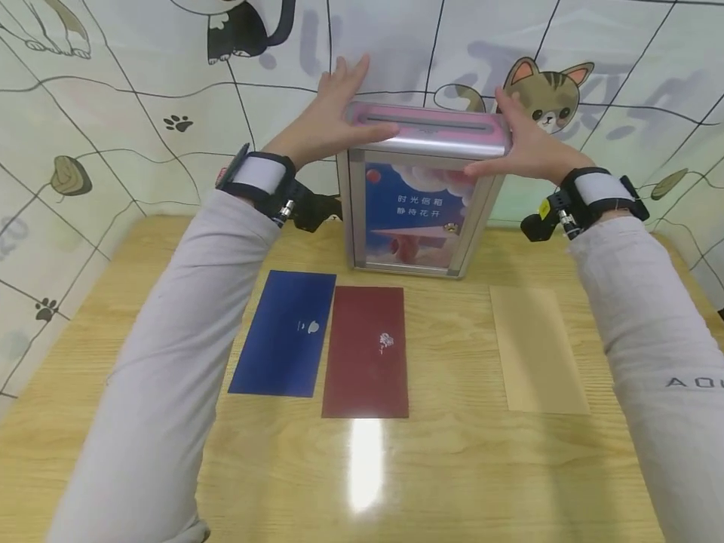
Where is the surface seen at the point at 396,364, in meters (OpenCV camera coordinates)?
(0.047, 0.142, 0.491)

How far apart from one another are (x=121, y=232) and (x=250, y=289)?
0.451 meters

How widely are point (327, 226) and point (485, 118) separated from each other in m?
0.356

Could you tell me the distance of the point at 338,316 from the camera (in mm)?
542

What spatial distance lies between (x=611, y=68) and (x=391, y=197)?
307 millimetres

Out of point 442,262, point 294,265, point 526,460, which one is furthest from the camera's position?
point 294,265

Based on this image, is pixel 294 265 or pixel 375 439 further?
pixel 294 265

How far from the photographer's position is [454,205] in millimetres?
448

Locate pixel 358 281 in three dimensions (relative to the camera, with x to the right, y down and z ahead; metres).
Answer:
(-0.005, 0.017, 0.585)

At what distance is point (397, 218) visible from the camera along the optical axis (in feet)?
1.584

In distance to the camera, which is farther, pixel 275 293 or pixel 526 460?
pixel 275 293

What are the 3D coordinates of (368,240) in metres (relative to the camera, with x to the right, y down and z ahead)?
(0.010, -0.051, 0.531)

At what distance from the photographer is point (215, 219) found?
0.923 ft

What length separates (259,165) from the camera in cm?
30.9

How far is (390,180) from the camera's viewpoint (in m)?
0.432

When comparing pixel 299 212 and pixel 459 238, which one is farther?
pixel 459 238

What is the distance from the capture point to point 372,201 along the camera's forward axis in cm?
46.4

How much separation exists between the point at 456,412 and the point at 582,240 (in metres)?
0.282

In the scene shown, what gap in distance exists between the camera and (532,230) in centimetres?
36.3

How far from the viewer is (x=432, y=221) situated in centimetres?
47.8

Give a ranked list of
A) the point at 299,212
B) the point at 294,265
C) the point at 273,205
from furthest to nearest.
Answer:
1. the point at 294,265
2. the point at 299,212
3. the point at 273,205

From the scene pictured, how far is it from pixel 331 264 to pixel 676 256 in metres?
0.632

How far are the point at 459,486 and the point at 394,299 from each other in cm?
28.3
